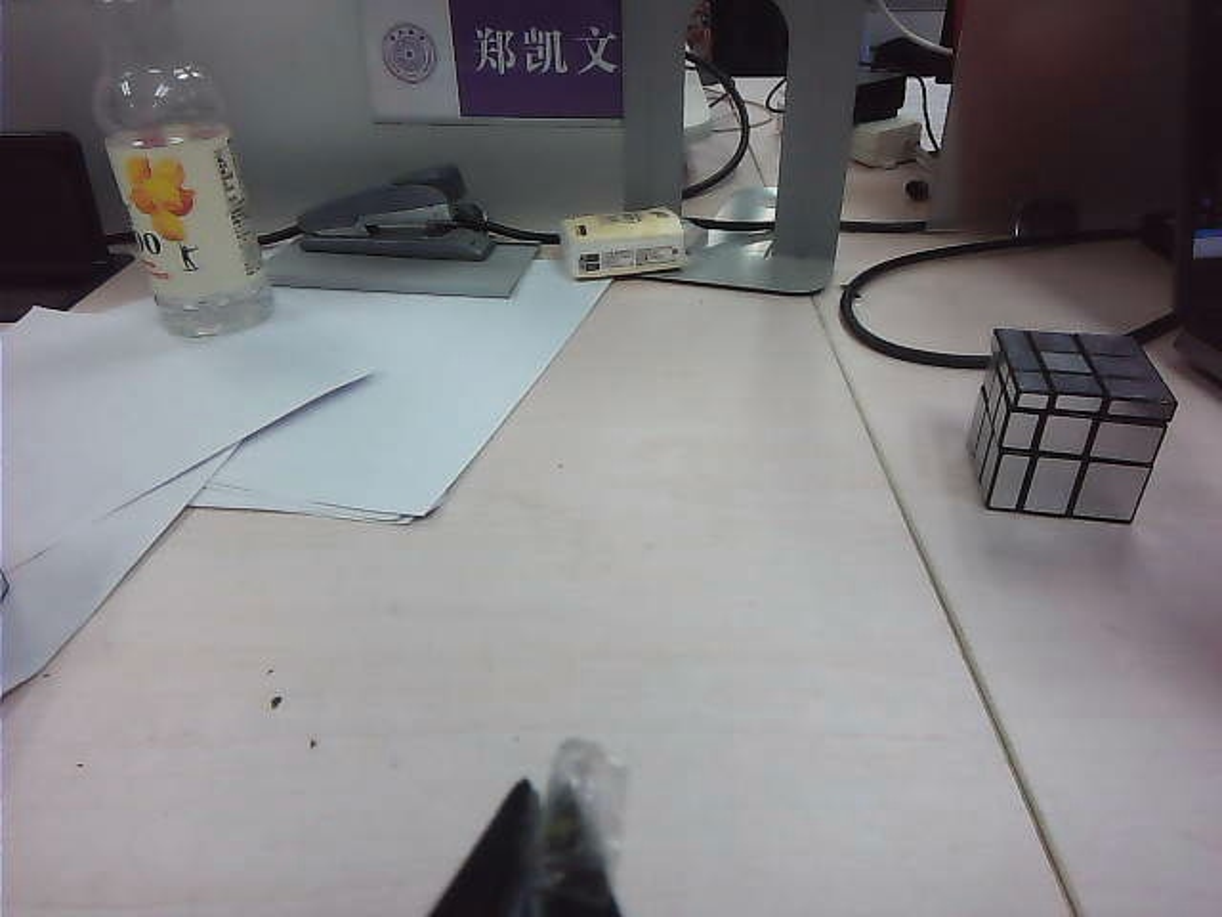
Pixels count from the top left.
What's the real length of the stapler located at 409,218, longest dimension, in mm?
Roughly 111mm.

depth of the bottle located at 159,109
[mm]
Roughly 456mm.

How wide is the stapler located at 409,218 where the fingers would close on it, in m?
Roughly 0.052m.

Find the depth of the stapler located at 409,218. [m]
Roughly 0.603m.

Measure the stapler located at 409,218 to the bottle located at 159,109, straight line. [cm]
Roughly 17.6cm.

